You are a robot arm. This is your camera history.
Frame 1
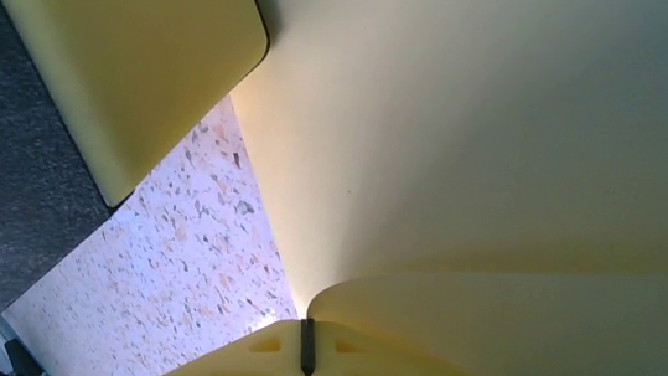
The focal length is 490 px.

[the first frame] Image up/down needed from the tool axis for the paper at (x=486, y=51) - Up
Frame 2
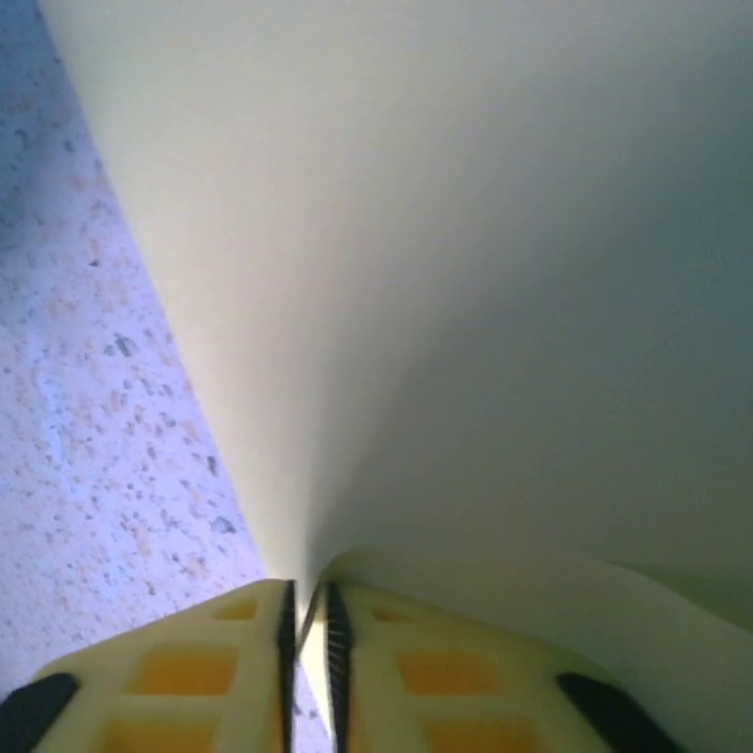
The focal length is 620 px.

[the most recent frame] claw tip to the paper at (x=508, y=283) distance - 2.3 inches
